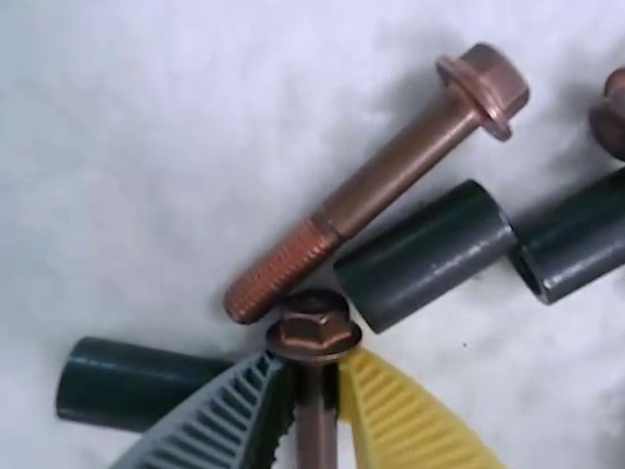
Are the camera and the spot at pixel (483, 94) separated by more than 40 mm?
Yes
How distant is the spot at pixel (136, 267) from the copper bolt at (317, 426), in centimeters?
5.1
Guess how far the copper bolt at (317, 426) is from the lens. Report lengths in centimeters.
11.2
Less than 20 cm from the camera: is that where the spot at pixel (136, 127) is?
Yes
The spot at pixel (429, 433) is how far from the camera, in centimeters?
9.3
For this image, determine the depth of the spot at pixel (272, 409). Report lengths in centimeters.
10.0
